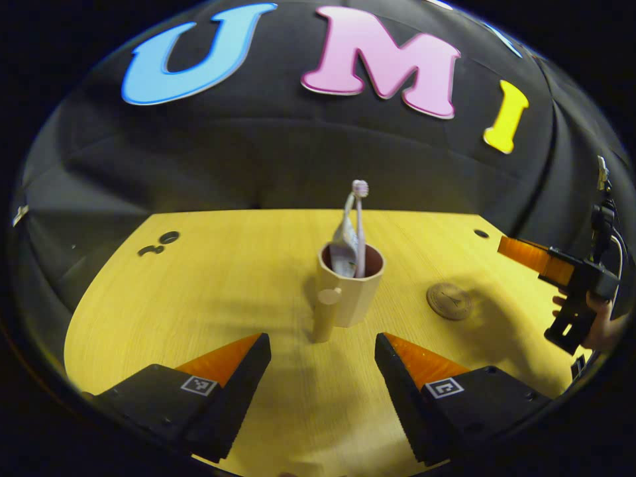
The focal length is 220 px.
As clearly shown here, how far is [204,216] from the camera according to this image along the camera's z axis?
18.61 inches

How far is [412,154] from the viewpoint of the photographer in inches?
16.73

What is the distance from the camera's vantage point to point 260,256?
0.359 meters

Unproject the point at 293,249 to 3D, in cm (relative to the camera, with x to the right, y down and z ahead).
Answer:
(-4.4, 2.3, 38.6)

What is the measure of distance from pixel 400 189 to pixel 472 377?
0.518 meters

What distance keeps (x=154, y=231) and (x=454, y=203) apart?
2.755 feet

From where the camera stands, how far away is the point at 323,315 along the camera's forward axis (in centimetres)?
17.3

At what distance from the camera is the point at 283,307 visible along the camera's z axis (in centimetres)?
26.7

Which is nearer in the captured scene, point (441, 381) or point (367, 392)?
point (441, 381)

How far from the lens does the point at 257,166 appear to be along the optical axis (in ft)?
1.388

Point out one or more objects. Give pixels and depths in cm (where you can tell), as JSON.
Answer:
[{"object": "round brown coaster", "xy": [449, 300], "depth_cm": 28.6}, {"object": "toothpaste tube", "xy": [342, 244], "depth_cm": 22.8}, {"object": "wooden desktop", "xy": [213, 285], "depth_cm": 28.6}, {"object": "beige cup", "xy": [349, 291], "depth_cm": 20.4}, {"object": "white toothbrush", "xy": [358, 219]}]

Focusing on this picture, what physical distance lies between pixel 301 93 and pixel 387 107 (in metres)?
0.174

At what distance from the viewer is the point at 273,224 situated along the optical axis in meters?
0.460

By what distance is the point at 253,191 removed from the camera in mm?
471

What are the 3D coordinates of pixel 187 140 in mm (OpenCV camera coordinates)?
(-274, -235, 338)

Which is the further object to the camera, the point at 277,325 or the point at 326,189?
the point at 326,189

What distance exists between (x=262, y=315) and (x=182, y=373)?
0.191 meters

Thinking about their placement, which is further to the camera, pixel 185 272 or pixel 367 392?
pixel 185 272
